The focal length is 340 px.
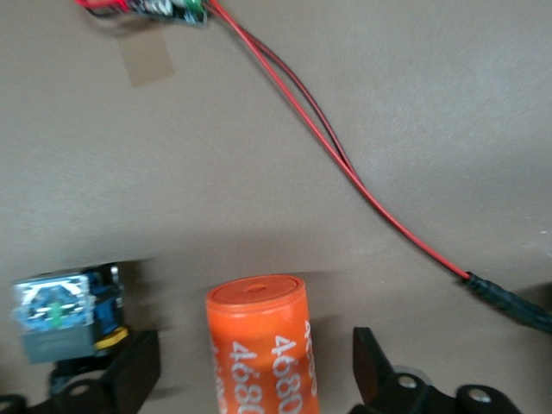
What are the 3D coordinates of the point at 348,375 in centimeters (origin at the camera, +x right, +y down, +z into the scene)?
(3.8, 8.9, 17.9)

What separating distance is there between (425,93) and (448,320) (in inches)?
4.71

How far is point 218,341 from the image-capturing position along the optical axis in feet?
0.443

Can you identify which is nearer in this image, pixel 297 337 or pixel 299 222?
pixel 297 337

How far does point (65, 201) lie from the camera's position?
177 mm

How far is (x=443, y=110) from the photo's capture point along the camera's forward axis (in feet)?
0.561

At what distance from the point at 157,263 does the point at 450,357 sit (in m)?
0.165

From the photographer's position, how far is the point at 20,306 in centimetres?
15.2

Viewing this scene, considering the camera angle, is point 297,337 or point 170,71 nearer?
point 297,337

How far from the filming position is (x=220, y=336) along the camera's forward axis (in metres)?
0.134

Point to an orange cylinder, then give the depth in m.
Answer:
(260, 344), 0.128 m

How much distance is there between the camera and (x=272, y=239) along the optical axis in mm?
176

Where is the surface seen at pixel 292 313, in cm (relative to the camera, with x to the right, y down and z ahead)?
(0.6, 4.1, 13.4)

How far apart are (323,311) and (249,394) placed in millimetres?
62

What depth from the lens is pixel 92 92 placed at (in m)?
0.173

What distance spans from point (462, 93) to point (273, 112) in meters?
0.098

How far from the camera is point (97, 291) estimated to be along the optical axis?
160mm

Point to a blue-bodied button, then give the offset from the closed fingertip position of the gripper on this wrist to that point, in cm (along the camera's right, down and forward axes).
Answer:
[61,315], offset (-9.0, -1.4, -1.2)
